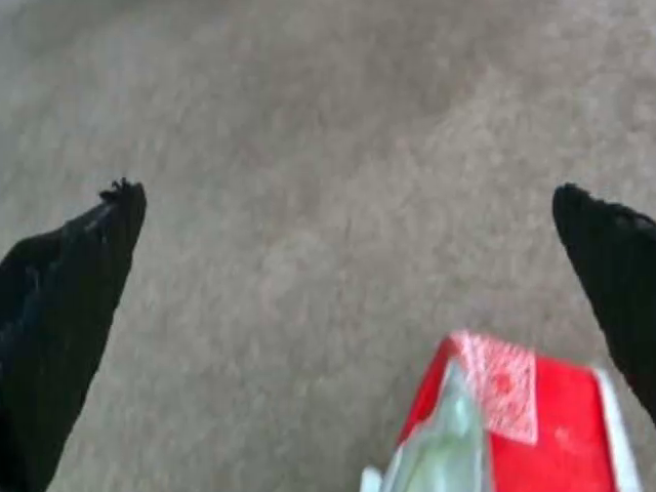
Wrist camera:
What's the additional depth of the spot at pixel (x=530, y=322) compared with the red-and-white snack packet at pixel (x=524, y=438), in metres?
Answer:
Around 0.04 meters.
